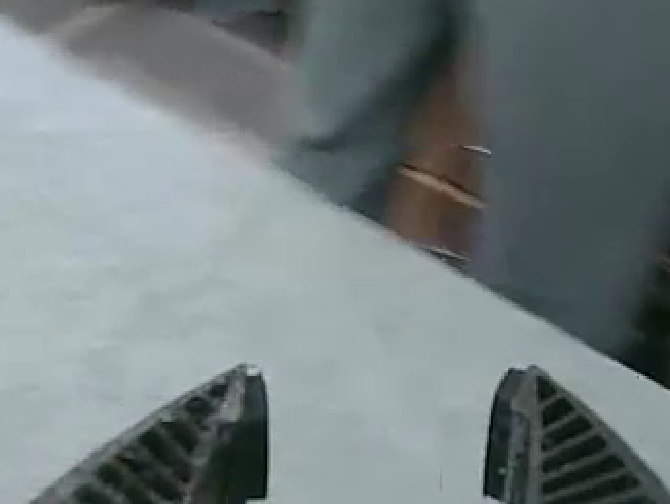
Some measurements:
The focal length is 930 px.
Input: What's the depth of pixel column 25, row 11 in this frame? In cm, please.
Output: roughly 176.9 cm
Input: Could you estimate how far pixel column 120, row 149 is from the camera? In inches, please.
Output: roughly 22.6 in
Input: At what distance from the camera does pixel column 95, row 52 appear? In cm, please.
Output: roughly 170.8 cm
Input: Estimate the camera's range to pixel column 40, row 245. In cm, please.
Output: roughly 51.6 cm
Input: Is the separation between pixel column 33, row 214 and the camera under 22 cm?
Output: no
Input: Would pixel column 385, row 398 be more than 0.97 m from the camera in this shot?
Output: no
